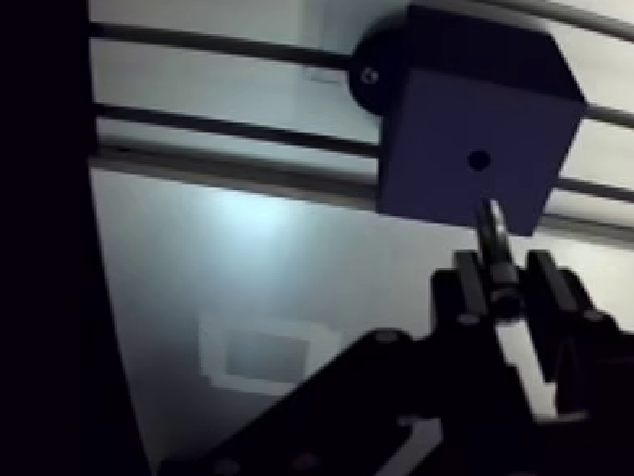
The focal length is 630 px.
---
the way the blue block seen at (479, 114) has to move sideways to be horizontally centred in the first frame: left.
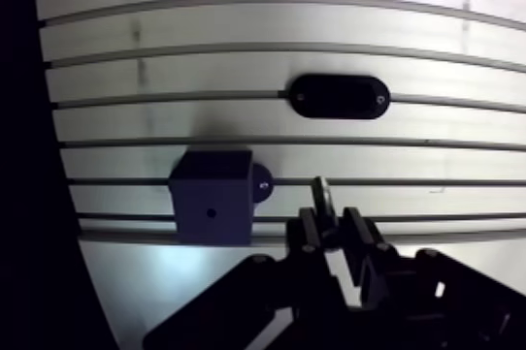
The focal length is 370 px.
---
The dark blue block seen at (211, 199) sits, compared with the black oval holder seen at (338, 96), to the left in the photo.
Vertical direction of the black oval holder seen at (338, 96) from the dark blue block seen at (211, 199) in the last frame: up
